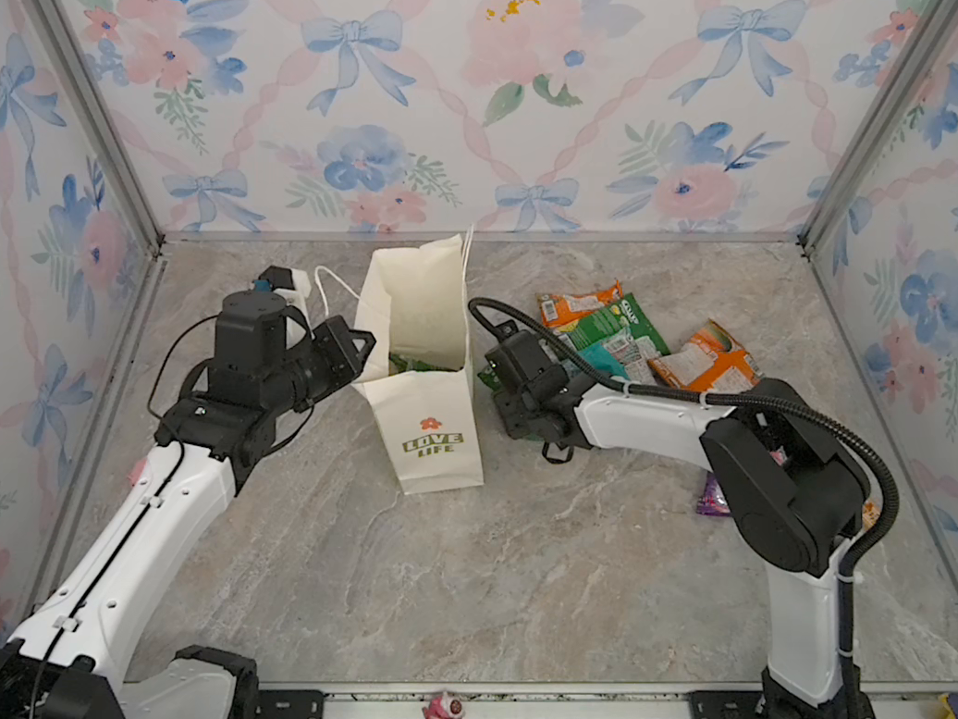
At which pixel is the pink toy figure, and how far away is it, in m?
(442, 714), 0.720 m
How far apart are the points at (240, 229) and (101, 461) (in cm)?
46.9
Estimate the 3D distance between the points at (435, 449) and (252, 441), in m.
0.320
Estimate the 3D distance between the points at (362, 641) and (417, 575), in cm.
9.9
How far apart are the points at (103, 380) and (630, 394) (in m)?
0.842
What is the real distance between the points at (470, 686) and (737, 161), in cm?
89.8
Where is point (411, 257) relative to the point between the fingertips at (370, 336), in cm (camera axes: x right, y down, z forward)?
4.5, -9.6, 6.3
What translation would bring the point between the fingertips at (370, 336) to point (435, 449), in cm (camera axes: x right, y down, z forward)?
7.5, 14.1, 4.5
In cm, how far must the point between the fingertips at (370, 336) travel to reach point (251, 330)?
23.3
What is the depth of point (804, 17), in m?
0.958
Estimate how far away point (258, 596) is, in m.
0.846
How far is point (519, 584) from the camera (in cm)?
85.9
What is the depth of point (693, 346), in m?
1.034
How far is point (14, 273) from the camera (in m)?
0.876
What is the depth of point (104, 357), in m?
1.123
